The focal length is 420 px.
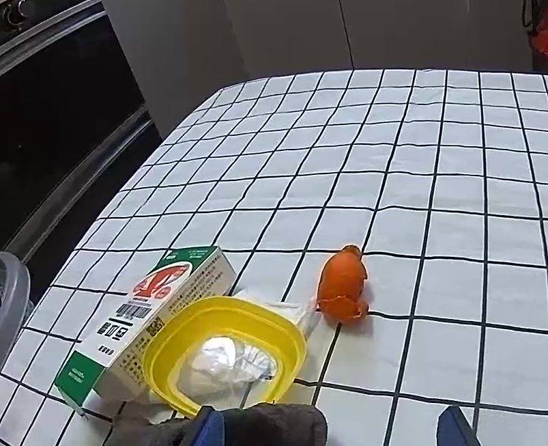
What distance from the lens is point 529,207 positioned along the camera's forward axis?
25.3 centimetres

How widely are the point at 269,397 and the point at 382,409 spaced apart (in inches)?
2.08

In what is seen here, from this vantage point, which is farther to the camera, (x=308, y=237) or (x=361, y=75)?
(x=361, y=75)

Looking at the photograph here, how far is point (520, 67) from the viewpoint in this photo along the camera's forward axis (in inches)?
39.18

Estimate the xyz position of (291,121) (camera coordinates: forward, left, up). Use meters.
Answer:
(0.458, -0.016, 0.114)

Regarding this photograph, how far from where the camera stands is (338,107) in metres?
0.46

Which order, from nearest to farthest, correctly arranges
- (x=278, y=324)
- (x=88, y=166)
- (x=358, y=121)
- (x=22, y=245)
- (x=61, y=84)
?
(x=278, y=324) → (x=358, y=121) → (x=22, y=245) → (x=61, y=84) → (x=88, y=166)

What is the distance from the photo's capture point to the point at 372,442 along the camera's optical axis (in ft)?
0.54

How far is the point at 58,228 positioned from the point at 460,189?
26.94 inches

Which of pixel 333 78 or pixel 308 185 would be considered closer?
pixel 308 185

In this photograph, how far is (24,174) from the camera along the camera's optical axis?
25.40 inches

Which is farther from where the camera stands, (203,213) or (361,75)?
(361,75)

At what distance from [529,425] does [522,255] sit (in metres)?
0.11

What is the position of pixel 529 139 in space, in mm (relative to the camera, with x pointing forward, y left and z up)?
(319, -218, 85)

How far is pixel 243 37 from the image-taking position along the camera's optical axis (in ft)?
4.14

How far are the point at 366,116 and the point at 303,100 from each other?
102 millimetres

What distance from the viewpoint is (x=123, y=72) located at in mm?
859

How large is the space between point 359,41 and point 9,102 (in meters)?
0.93

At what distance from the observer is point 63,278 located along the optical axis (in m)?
0.35

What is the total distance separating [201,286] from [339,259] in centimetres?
8.1

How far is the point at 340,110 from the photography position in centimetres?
44.8

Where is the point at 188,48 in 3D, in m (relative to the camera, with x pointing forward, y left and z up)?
(1.066, 0.239, 0.484)

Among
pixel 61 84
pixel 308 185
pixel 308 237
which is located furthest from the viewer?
pixel 61 84
